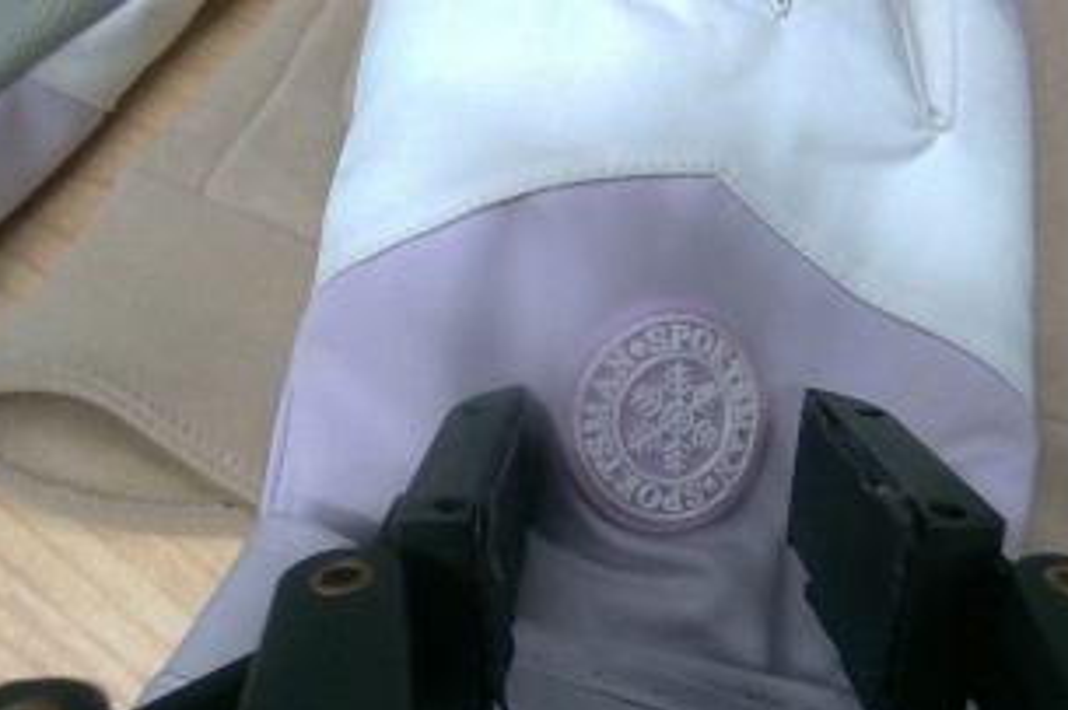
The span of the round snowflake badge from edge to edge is 2.3 cm.
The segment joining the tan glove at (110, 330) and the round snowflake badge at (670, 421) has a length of 10.7 cm.
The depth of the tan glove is 13.6 cm.
